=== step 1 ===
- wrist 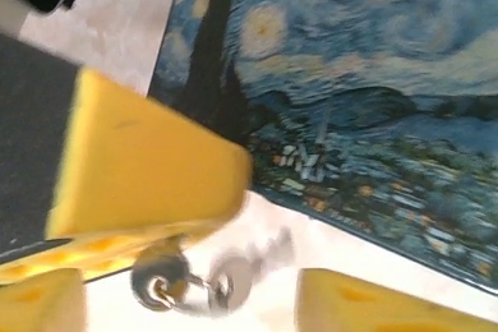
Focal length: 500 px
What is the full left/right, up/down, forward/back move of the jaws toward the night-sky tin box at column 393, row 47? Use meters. It's 0.06 metres to the right, 0.02 metres up and 0.08 metres forward.
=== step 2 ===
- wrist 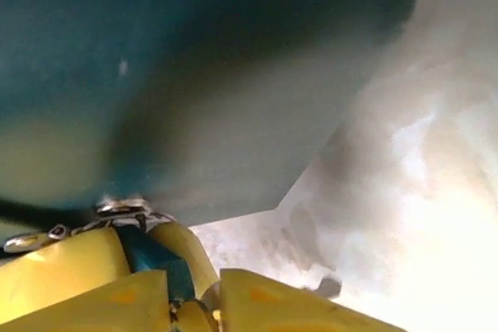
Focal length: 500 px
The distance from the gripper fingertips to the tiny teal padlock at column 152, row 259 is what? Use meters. 0.01 metres.
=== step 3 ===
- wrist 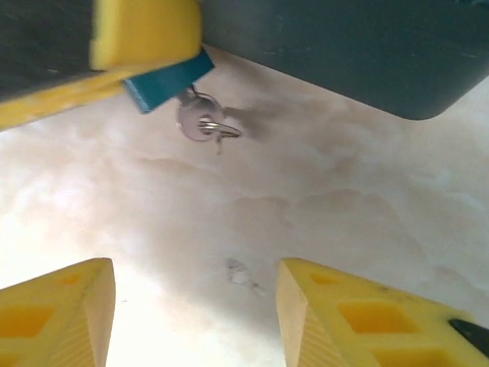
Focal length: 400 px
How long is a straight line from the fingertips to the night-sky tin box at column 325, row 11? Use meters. The night-sky tin box at column 325, row 11 is 0.07 metres away.
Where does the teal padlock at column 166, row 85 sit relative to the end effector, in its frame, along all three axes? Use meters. The move is 0.01 metres to the left, 0.04 metres up and 0.03 metres forward.
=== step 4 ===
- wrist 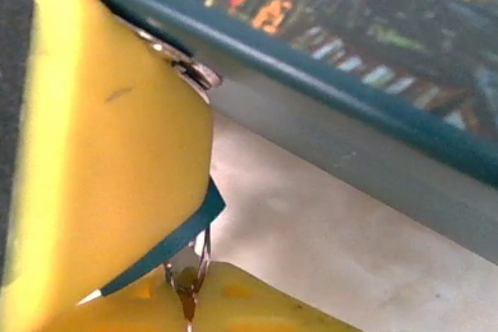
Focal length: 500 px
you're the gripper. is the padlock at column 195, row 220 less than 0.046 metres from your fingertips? yes
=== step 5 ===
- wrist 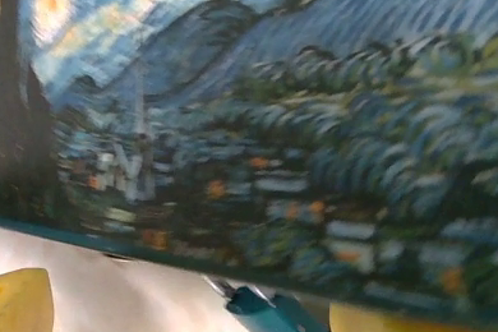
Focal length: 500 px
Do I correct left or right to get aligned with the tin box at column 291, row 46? Going by the photo, right.
